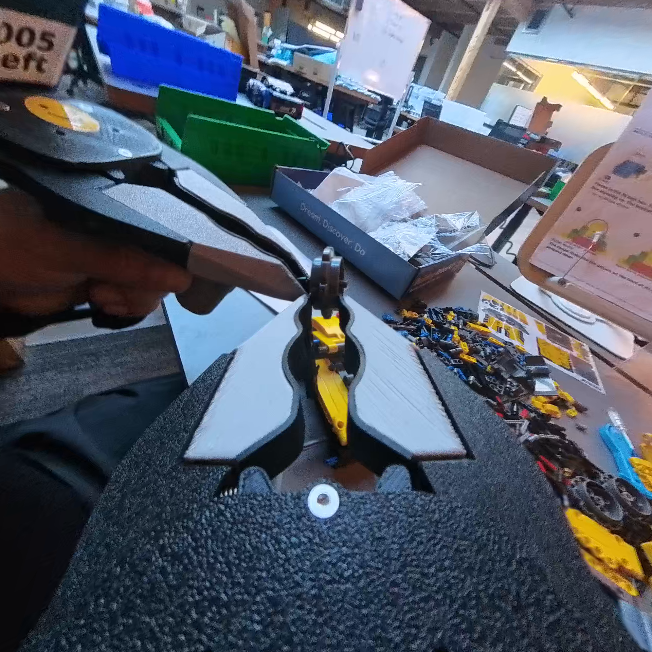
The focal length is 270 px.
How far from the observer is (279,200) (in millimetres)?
493

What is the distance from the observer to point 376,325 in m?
0.111

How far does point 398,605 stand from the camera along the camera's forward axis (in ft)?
0.131

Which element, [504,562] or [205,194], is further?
[205,194]

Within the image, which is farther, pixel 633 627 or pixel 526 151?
pixel 526 151

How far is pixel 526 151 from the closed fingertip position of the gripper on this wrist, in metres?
0.667

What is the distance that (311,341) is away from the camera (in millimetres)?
239

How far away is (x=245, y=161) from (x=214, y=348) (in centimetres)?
42.6

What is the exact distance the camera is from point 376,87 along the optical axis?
278.9cm

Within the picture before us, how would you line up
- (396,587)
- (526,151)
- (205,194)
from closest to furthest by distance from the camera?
(396,587), (205,194), (526,151)

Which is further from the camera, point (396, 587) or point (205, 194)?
point (205, 194)

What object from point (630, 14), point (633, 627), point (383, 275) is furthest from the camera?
point (630, 14)

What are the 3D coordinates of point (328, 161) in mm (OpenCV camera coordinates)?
(6, -435, 722)

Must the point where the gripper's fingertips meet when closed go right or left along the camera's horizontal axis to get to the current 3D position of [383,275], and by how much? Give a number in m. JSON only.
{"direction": "right", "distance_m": 0.083}

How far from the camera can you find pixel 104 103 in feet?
8.541

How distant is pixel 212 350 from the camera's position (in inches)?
9.96

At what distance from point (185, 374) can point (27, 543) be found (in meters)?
0.121

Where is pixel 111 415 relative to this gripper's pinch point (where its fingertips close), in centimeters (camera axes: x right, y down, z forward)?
(-21.2, 10.2, 11.8)

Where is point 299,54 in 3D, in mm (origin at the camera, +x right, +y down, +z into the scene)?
(-268, -2762, 2783)

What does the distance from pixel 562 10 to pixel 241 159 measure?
8359 mm

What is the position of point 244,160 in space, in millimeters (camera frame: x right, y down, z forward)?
(-154, -312, 517)

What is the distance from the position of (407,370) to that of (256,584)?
0.211 feet

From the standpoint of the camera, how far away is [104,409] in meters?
0.275

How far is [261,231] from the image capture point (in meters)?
0.156

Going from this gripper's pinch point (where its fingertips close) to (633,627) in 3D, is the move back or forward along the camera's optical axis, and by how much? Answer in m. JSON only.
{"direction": "forward", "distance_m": 0.024}

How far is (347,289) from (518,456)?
33.5 cm

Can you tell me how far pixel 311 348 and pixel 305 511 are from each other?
0.603 feet
